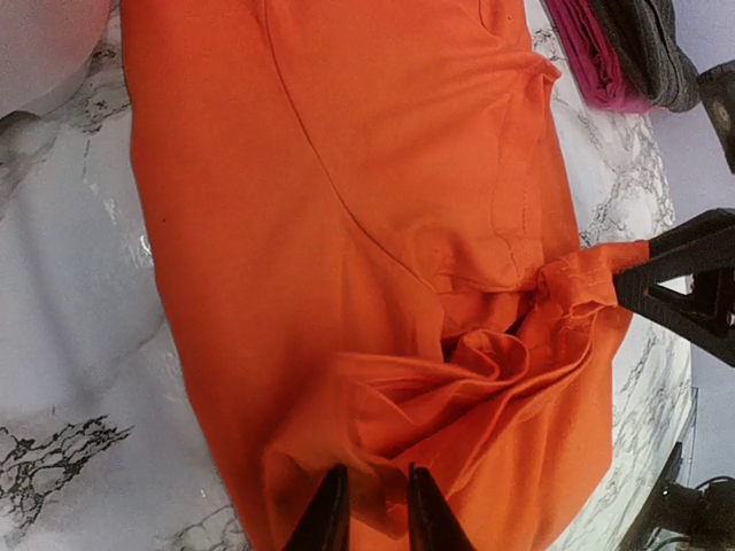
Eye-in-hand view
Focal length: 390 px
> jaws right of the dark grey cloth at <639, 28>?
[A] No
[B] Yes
A
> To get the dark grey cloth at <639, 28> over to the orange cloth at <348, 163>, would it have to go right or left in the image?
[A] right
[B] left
B
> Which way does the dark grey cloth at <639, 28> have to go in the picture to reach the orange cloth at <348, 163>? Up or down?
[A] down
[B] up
A
